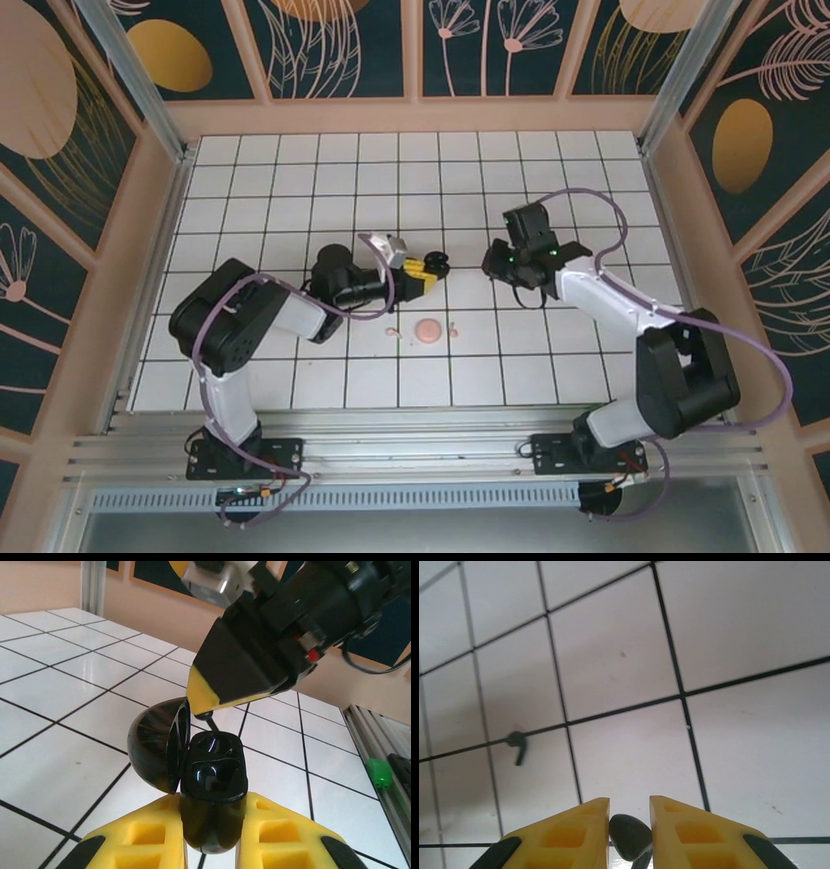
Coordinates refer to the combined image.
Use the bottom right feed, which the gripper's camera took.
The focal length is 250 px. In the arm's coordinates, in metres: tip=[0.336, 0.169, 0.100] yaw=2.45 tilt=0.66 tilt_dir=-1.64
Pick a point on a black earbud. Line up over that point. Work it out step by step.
Black earbud: pixel (629, 836)
Going straight down, the gripper lands at: (683, 772)
Offset right in the image: about -0.001 m
Offset up in the image: about -0.010 m
Image right, in the arm's axes = (cos(yaw), sin(yaw)) = (cos(2.45), sin(2.45)) = (-0.770, 0.638)
Image up, in the arm's axes = (-sin(yaw), cos(yaw)) = (-0.638, -0.770)
Move = offset right * image right + offset up * image up = -0.001 * (-0.770, 0.638) + (-0.010) * (-0.638, -0.770) = (0.007, 0.007) m
Goal = tip + move = (0.336, 0.169) + (0.007, 0.007) = (0.343, 0.176) m
Length of the move = sqrt(0.007^2 + 0.007^2) = 0.010 m
Lined up before moving (within 0.02 m)? 0.010 < 0.02, so yes
